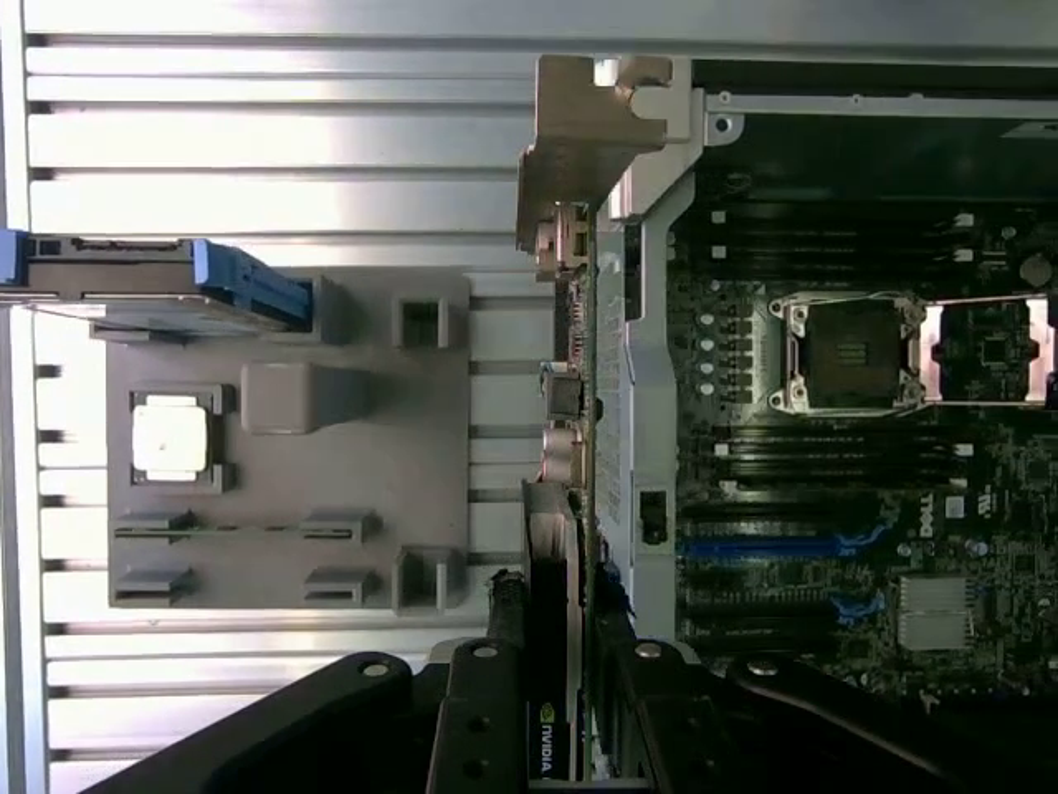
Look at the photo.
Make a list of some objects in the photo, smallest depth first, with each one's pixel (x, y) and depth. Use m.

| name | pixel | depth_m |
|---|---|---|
| silver CPU chip | [169, 432] | 0.376 |
| computer motherboard | [868, 424] | 0.394 |
| silver CPU chip | [933, 616] | 0.395 |

